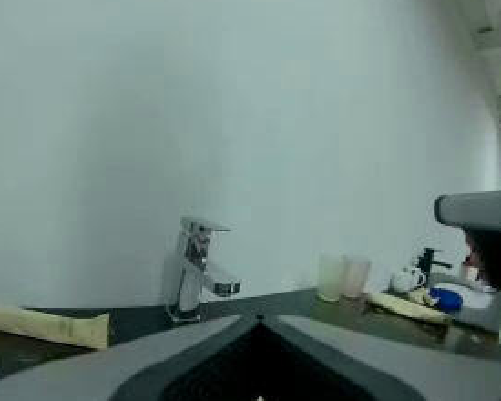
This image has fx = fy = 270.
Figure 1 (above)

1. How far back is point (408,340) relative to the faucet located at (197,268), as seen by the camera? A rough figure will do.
Around 7 centimeters
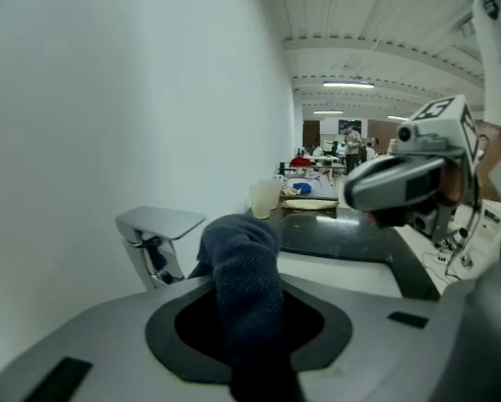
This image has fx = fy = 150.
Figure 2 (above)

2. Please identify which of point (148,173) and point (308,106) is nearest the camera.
Point (148,173)
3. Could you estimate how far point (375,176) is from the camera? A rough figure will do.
Around 10 centimeters
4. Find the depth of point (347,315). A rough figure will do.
Around 5 centimeters
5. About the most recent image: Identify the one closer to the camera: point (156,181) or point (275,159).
Point (156,181)
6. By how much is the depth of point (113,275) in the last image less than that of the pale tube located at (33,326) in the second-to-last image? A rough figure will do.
14 centimeters
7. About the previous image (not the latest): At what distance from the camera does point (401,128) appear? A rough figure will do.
Around 101 centimeters
